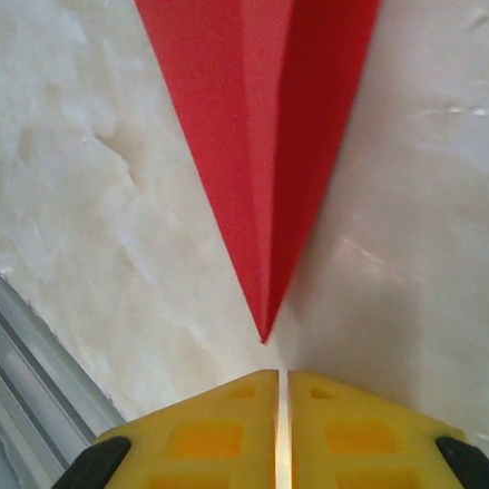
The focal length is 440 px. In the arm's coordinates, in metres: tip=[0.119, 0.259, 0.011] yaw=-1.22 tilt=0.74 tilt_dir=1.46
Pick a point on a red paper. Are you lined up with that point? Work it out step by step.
Red paper: pixel (261, 37)
Going straight down, the gripper lands at: (295, 385)
Error right in the image ≈ 0.000 m
Error up in the image ≈ 0.070 m
Image right, in the arm's axes = (cos(yaw), sin(yaw)) = (cos(-1.22), sin(-1.22)) = (0.344, -0.939)
Image up, in the arm's axes = (-sin(yaw), cos(yaw)) = (0.939, 0.344)
Move = error right · image right + error up · image up = 0.000 · (0.344, -0.939) + 0.070 · (0.939, 0.344) = (0.066, 0.024) m
New position = tip + move = (0.119, 0.259) + (0.066, 0.024) = (0.185, 0.283) m
Length of the move = √(0.066² + 0.024²) = 0.070 m
Lined up (within 0.02 m)? 0.070 ≥ 0.02, so no
